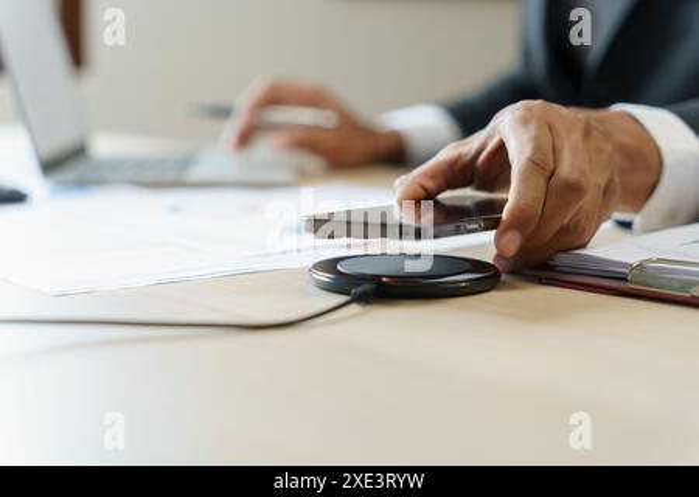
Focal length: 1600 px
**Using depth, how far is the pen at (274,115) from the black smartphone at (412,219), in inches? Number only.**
23.3

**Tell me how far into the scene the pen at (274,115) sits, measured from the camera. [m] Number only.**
1.425

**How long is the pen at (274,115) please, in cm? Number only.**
13.1

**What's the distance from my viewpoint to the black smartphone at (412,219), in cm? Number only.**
85.0

